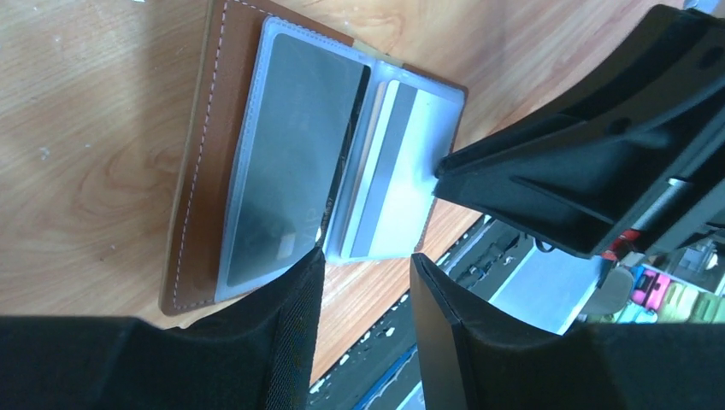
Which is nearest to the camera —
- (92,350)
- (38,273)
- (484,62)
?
(92,350)

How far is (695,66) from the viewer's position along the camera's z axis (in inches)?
5.10

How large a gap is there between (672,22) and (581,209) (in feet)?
0.267

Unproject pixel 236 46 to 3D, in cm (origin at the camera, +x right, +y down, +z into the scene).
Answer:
(-4.2, -5.2, 11.7)

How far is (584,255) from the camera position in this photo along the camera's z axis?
176 mm

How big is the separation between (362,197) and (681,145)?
0.128 meters

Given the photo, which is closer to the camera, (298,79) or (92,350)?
(92,350)

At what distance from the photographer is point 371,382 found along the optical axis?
279mm

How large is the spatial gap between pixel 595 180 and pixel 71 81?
19.5 centimetres

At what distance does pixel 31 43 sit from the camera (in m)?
0.090

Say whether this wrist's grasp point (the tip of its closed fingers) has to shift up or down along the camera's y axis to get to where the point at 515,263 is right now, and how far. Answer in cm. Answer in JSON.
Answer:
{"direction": "down", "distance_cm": 3.8}

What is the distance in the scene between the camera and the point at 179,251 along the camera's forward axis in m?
0.133

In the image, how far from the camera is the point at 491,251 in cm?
33.2

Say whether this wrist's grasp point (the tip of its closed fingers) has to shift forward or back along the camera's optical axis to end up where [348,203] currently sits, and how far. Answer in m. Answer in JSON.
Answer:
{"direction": "forward", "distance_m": 0.019}

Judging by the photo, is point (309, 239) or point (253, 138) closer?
point (253, 138)

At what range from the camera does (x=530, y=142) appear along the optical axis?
166 millimetres

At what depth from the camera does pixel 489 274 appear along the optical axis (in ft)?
1.123

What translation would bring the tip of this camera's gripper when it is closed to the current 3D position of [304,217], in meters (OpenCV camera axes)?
(-0.026, -0.015, 0.006)

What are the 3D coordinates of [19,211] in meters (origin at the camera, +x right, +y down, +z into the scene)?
(-0.097, 0.001, 0.101)

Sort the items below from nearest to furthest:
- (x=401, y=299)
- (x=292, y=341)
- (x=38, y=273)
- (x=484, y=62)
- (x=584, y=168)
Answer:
(x=292, y=341) < (x=38, y=273) < (x=584, y=168) < (x=484, y=62) < (x=401, y=299)

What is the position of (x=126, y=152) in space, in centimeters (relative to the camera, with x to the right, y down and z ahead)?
(-7.5, -1.7, 11.3)

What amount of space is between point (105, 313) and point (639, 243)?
22.1 cm

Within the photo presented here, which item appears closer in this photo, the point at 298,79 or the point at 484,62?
the point at 298,79

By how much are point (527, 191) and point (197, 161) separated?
0.142 m

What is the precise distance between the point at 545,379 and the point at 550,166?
0.142 meters

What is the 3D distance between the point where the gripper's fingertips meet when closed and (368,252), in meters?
0.042

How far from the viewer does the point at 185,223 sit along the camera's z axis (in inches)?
5.08
